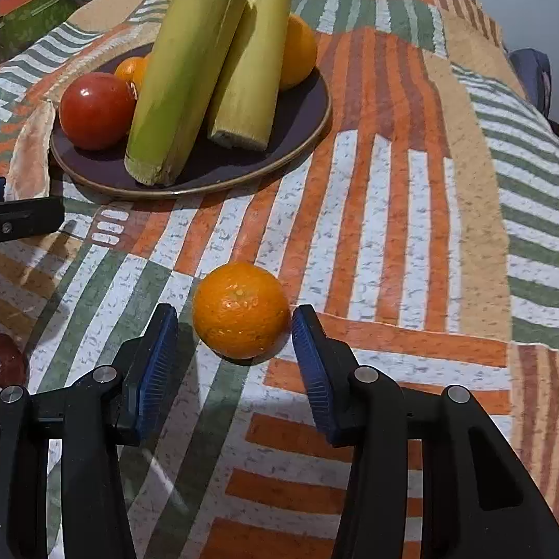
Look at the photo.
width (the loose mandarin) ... 1.6 in
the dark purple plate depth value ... 6.6 in
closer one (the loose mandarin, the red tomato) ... the loose mandarin
